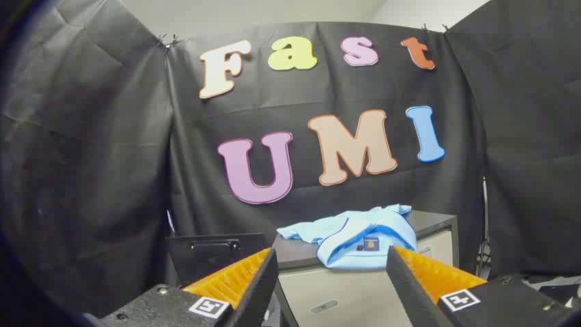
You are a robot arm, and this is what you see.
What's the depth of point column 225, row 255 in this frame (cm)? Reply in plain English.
Looks like 62.5 centimeters.
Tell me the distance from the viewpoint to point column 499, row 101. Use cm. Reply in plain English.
I'd estimate 69.5 centimeters.
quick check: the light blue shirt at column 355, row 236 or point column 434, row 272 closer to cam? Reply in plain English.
That's point column 434, row 272.
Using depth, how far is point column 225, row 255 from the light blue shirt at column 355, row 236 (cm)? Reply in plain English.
Straight line: 47.1 centimeters.
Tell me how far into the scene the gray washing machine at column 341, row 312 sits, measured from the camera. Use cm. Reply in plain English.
32.2 centimeters.
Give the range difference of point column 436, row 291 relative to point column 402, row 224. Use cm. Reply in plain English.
About -25.4 centimeters.
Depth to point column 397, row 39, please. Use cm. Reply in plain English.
Maybe 96.0 centimeters.
